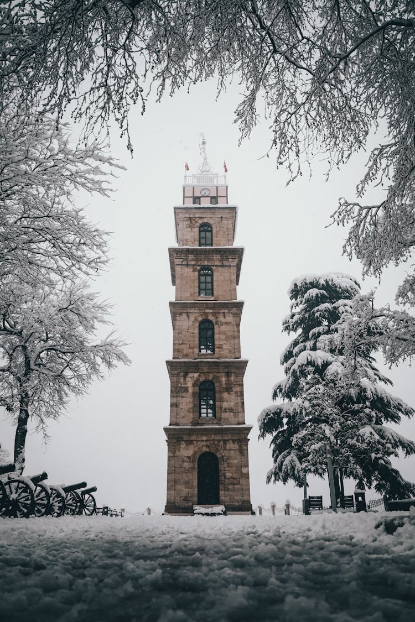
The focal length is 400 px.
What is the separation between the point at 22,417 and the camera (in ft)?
48.3

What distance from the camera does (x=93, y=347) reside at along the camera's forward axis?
16922mm

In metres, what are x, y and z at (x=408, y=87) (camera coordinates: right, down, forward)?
(2.72, -3.02, 5.41)

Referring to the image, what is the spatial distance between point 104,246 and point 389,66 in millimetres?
5922

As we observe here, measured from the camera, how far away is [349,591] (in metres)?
2.19

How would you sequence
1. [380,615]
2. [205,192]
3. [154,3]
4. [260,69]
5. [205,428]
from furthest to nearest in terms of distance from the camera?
[205,192] > [205,428] > [260,69] > [154,3] > [380,615]

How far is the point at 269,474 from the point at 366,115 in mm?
17276

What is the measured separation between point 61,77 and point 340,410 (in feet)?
53.7

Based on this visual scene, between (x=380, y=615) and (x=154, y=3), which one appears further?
(x=154, y=3)

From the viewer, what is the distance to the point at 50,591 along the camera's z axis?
2318 millimetres

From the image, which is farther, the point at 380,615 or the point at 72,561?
the point at 72,561

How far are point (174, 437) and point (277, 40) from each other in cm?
1944

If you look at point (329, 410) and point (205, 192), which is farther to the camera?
point (205, 192)

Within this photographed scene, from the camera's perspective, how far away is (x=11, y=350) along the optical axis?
15828 mm

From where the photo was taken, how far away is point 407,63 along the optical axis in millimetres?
5465

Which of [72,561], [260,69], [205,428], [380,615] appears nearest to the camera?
[380,615]

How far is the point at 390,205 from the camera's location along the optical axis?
739 centimetres

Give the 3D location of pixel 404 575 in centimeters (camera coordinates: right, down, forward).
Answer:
(119, 160, 241)

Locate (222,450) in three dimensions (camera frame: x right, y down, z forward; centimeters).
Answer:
(82, 747, 2141)

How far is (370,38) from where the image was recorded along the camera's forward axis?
543cm

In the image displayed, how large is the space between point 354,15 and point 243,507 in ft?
66.6

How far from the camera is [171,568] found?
281 cm

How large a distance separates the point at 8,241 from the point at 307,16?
20.0 ft
